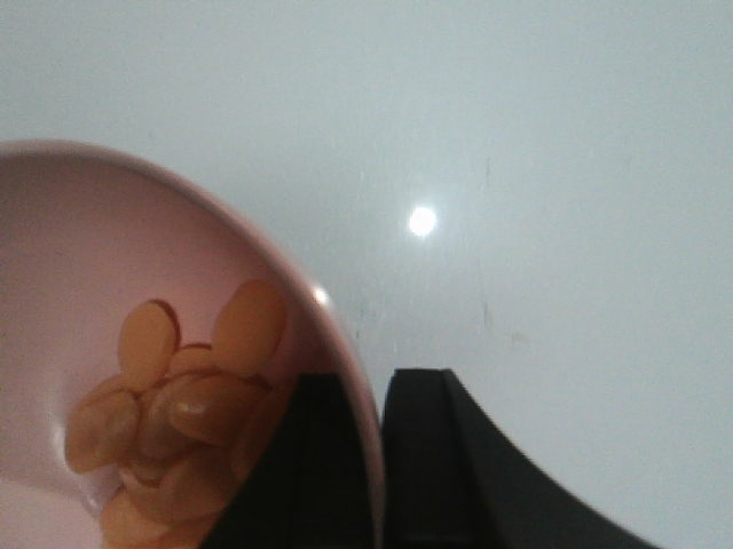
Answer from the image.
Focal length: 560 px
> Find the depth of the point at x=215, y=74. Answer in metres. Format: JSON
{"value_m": 0.424}
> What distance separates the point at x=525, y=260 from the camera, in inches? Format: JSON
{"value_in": 13.5}
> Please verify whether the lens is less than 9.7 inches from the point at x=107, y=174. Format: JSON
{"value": true}
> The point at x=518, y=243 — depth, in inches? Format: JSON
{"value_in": 13.7}
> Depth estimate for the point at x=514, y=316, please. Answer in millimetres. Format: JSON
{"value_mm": 328}
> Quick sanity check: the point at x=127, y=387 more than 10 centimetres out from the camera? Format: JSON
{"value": true}
